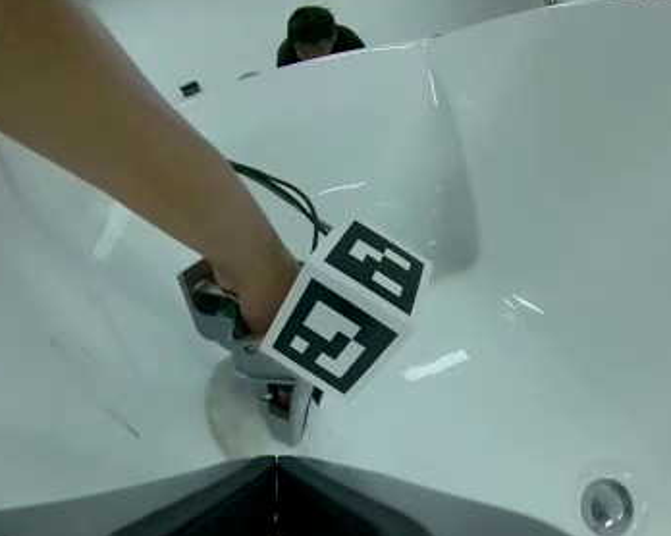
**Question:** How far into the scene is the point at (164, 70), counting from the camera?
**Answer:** 221.3 centimeters.

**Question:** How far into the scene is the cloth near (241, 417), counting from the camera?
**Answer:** 22.2 centimeters.

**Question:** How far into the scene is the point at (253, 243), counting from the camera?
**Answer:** 17.9 centimeters.

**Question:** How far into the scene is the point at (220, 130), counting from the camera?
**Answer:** 55.3 centimeters.

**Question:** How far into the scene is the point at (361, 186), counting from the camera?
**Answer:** 61.0 centimeters.

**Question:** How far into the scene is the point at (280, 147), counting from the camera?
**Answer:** 57.8 centimeters.

